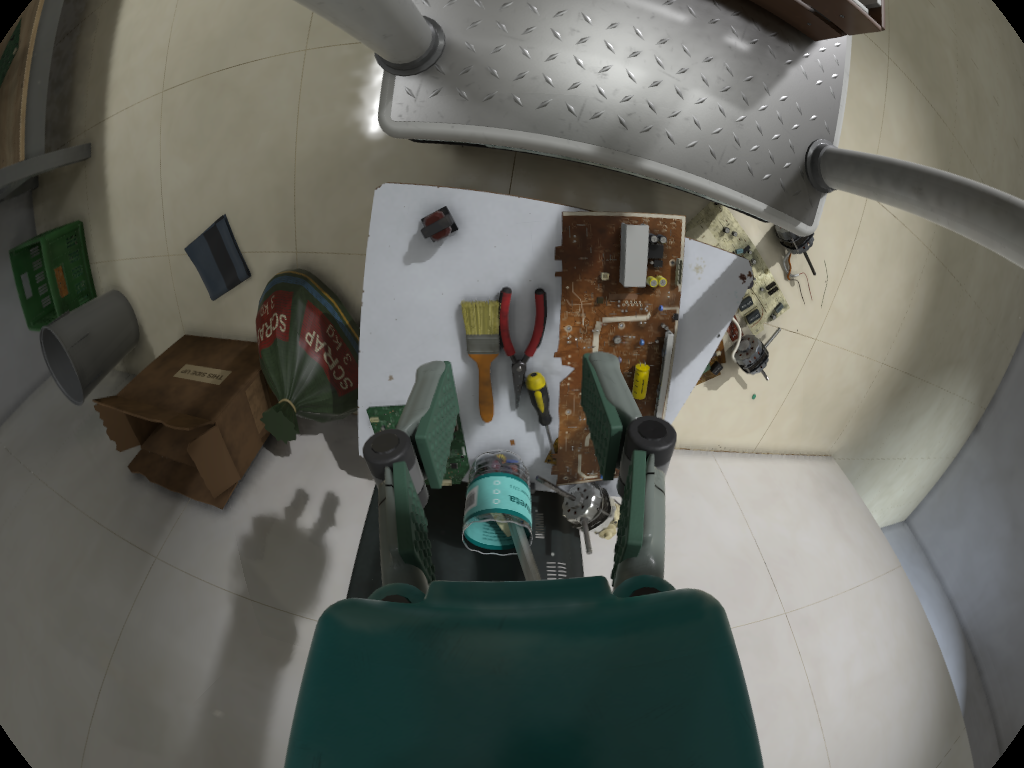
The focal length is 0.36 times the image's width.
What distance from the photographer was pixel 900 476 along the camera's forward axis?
1.12 metres

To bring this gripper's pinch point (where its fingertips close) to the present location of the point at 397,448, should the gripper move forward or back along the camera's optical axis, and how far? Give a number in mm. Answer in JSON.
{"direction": "back", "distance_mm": 36}

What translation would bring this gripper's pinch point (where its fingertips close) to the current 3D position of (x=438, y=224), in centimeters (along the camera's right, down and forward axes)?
(-7.4, -16.1, 19.5)

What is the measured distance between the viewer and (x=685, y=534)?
0.67 metres

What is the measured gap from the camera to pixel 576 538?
60.0cm

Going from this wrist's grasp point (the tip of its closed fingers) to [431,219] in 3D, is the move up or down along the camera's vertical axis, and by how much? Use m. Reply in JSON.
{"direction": "up", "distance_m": 0.167}

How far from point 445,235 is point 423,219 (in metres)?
0.04

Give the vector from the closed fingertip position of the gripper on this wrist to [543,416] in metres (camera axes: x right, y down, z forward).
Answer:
(0.038, 0.035, 0.337)

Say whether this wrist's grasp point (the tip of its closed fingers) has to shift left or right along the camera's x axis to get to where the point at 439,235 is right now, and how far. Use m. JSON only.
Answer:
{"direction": "left", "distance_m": 0.074}

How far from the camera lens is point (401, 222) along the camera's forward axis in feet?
1.16

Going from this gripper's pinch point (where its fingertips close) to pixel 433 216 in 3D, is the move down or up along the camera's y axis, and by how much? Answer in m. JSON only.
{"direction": "up", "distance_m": 0.169}

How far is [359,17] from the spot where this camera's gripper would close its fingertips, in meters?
0.26

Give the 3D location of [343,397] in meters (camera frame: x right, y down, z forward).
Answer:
(-0.304, 0.024, 0.622)

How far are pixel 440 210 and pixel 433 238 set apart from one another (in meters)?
0.03

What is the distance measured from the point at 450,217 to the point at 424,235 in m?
0.03

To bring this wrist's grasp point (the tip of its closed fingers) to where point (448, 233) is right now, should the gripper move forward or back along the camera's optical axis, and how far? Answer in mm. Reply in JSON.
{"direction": "forward", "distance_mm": 206}

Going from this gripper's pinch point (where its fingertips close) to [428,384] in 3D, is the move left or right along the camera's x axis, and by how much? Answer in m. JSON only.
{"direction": "left", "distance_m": 0.031}

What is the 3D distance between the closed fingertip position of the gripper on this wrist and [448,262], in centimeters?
28.7

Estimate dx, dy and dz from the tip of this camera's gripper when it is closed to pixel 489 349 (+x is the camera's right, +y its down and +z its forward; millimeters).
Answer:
(-29, -47, 291)

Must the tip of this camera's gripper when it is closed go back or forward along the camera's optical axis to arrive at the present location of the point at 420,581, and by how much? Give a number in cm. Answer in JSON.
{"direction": "back", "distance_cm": 6.2}
